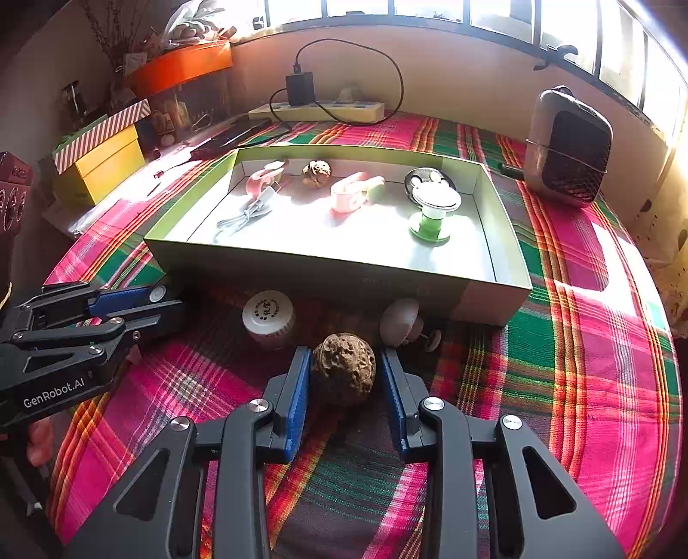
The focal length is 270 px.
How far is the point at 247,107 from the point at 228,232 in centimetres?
54.7

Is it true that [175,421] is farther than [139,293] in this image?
No

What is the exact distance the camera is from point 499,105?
34.5cm

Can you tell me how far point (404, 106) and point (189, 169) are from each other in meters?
0.414

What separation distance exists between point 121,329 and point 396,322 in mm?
134

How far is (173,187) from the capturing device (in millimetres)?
276

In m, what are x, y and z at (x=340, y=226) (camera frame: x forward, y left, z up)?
(0.193, 0.001, 0.046)

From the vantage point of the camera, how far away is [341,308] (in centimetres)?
14.8

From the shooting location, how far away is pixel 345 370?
10.0cm

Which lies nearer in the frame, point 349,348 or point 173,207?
point 349,348

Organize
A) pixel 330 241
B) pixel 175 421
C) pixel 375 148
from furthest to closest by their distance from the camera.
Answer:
1. pixel 375 148
2. pixel 330 241
3. pixel 175 421

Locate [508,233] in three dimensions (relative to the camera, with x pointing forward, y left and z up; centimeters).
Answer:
(14.0, -10.5, 3.5)

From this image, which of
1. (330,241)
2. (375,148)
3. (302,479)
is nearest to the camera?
(302,479)

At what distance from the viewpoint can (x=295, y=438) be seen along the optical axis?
0.073 meters

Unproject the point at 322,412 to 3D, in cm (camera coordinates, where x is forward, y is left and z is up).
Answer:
(11.3, 0.9, -5.7)

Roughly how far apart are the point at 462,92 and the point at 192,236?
51.1 centimetres

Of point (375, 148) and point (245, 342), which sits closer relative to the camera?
point (245, 342)

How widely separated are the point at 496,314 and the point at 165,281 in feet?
0.661

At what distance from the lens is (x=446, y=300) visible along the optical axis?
0.127 m

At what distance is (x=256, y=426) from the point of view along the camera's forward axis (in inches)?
2.74

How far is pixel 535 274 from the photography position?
16.1 cm

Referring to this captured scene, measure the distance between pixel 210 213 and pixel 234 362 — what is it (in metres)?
0.154

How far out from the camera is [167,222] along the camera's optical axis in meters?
0.167
